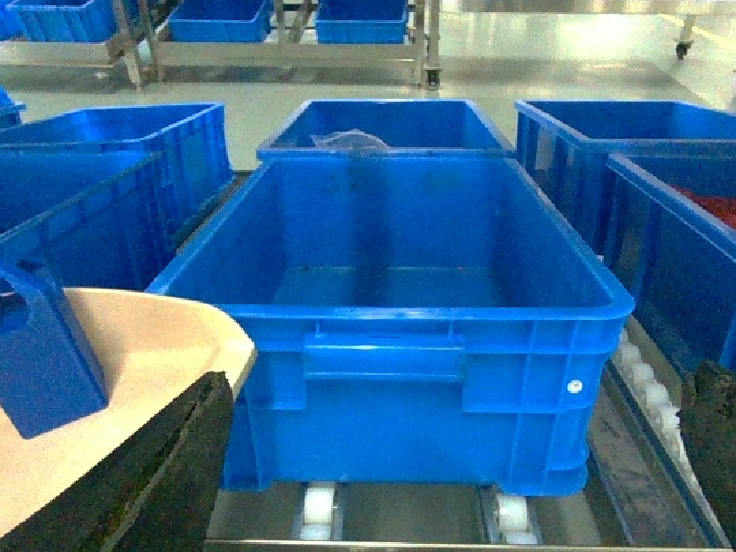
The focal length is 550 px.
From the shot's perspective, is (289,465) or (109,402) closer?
(109,402)

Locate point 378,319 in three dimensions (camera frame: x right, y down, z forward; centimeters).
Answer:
(0.6, 2.7, 33.7)

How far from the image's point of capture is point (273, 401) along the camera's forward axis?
37.2 centimetres

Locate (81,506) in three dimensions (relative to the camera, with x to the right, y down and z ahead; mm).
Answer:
(-36, 29, 68)

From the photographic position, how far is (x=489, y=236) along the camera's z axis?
0.762 metres

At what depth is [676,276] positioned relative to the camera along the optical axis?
22.38 inches

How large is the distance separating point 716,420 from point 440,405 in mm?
293

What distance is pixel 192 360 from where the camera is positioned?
326 mm

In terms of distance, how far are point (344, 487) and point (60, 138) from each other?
3.223 ft

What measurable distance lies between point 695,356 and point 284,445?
41.3 centimetres

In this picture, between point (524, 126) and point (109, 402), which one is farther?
point (524, 126)

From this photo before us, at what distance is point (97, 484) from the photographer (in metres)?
0.072

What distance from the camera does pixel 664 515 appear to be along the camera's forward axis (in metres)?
0.370

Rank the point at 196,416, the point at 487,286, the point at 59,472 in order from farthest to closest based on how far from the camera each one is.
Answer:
the point at 487,286 → the point at 59,472 → the point at 196,416

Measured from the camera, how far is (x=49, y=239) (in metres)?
0.534

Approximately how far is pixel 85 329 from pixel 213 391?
0.281m

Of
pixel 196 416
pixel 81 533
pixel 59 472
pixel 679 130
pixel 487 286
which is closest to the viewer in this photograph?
pixel 81 533

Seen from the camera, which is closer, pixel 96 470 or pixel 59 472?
pixel 96 470

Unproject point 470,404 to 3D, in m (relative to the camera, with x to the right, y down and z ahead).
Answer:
(0.070, 0.088, 0.368)

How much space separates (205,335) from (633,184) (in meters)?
0.561

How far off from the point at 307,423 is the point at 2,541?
0.322 metres

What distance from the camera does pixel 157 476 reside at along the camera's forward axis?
0.074 m

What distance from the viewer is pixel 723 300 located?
0.479m
